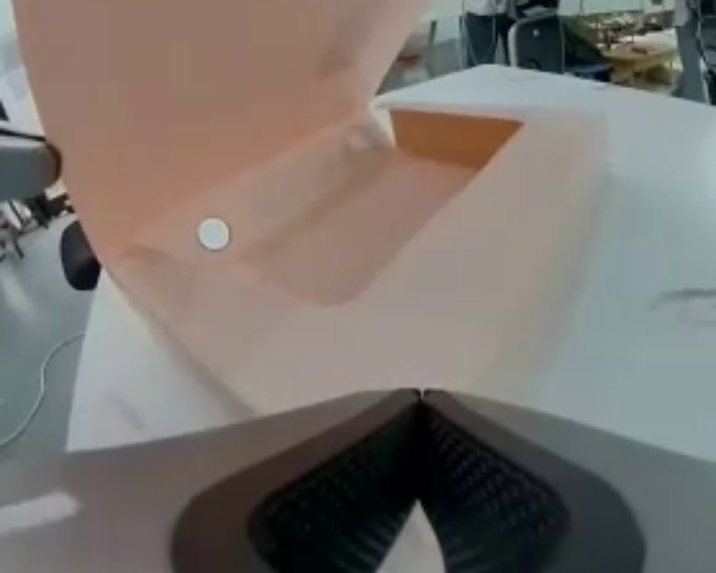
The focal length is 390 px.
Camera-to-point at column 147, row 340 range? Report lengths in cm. 27.1 cm
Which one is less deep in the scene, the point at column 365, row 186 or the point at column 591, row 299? the point at column 591, row 299
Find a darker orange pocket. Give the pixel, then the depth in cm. column 455, row 145, 34.7 cm
